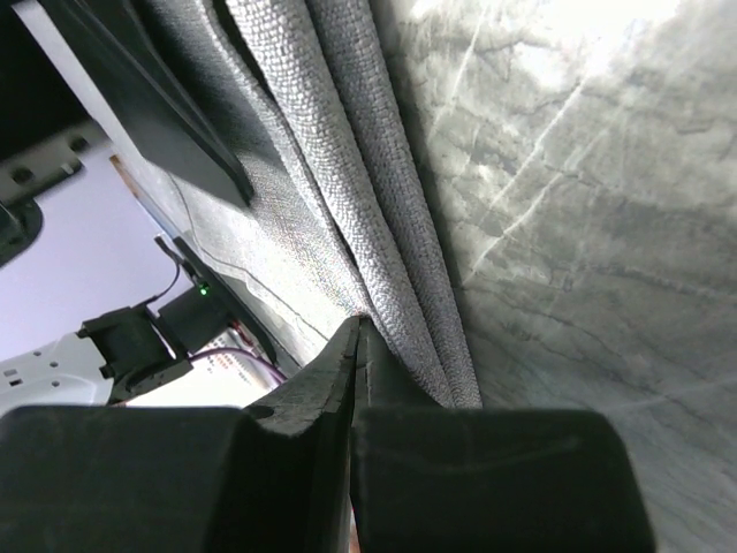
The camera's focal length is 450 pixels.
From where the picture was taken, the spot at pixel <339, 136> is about 7.6 cm away.
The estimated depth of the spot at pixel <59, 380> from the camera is 38.6 cm.
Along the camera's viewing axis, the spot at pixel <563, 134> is 5.4 cm out.
